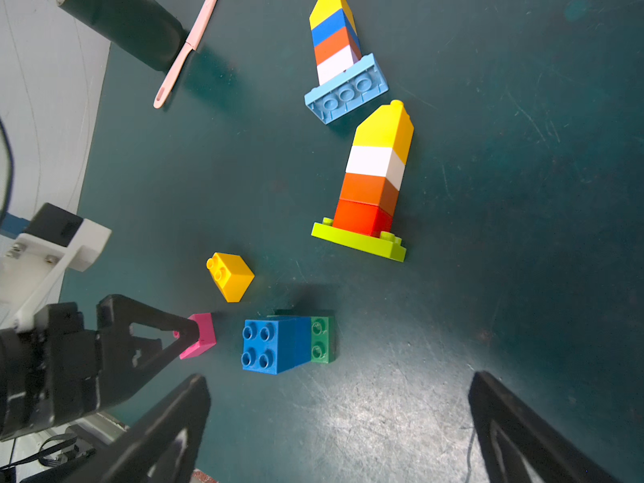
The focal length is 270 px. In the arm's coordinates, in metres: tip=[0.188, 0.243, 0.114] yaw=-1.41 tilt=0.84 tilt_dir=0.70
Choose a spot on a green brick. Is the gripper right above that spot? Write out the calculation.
Green brick: pixel (323, 324)
Going straight down, the gripper lands at: (411, 351)
Gap right in the picture ~ -0.063 m
Gap up in the picture ~ 0.015 m
Picture right, in the arm's axes = (cos(yaw), sin(yaw)) = (cos(-1.41), sin(-1.41)) = (0.160, -0.987)
Picture up, in the arm's axes = (-sin(yaw), cos(yaw)) = (0.987, 0.160)
Move = gap right * picture right + gap up * picture up = -0.063 * (0.160, -0.987) + 0.015 * (0.987, 0.160) = (0.005, 0.065) m
New position = tip + move = (0.188, 0.243) + (0.005, 0.065) = (0.193, 0.308) m
Distance to move = sqrt(0.005**2 + 0.065**2) = 0.065 m
Lined up (within 0.02 m)? 0.065 >= 0.02, so no
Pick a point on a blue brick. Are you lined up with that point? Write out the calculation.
Blue brick: pixel (277, 337)
Going straight down, the gripper lands at: (411, 351)
Gap right in the picture ~ -0.077 m
Gap up in the picture ~ 0.008 m
Picture right, in the arm's axes = (cos(yaw), sin(yaw)) = (cos(-1.41), sin(-1.41)) = (0.160, -0.987)
Picture up, in the arm's axes = (-sin(yaw), cos(yaw)) = (0.987, 0.160)
Move = gap right * picture right + gap up * picture up = -0.077 * (0.160, -0.987) + 0.008 * (0.987, 0.160) = (-0.004, 0.077) m
New position = tip + move = (0.188, 0.243) + (-0.004, 0.077) = (0.184, 0.320) m
Distance to move = sqrt((-0.004)**2 + 0.077**2) = 0.077 m
Lined up (within 0.02 m)? 0.077 >= 0.02, so no
